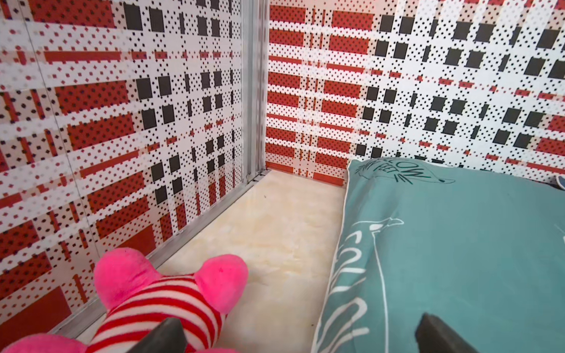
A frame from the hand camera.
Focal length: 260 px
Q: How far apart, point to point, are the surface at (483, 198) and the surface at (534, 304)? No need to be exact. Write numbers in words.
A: One hundred sixty-seven millimetres
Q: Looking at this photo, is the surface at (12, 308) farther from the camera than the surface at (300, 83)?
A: No
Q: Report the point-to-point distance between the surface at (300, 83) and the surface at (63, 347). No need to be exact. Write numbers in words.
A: Four hundred eighty-six millimetres
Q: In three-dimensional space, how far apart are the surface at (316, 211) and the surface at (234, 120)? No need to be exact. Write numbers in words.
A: Two hundred thirty-three millimetres
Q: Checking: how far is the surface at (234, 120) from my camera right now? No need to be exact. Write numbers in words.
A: Five hundred thirteen millimetres
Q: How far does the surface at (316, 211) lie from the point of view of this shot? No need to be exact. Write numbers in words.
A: Four hundred thirty-eight millimetres
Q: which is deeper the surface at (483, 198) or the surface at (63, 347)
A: The surface at (483, 198)
